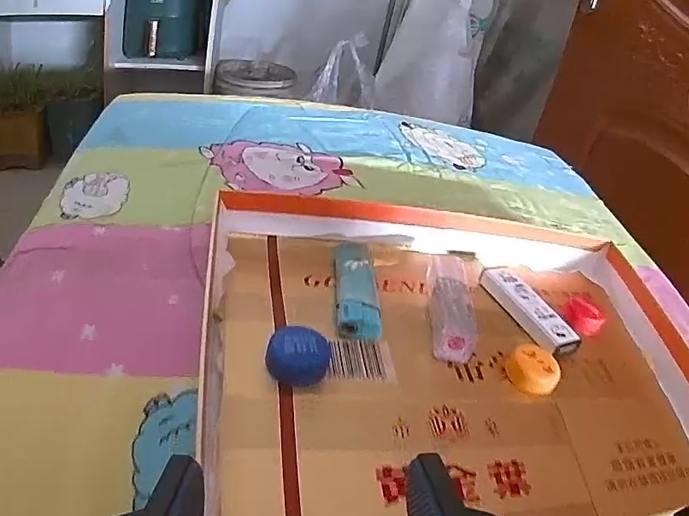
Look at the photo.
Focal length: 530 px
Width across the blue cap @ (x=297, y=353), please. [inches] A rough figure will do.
About 1 in
